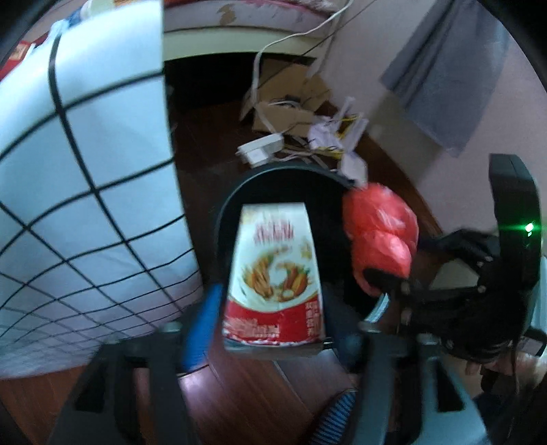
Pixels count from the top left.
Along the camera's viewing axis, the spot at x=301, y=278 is 11.0 cm out.
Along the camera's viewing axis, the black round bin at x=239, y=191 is 25.2 cm out.
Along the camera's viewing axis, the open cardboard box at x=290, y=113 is 60.5 cm out.
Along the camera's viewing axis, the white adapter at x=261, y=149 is 55.9 cm out.
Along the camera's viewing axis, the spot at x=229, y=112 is 70.3 cm out.
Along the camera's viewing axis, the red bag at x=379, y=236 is 16.1 cm out.
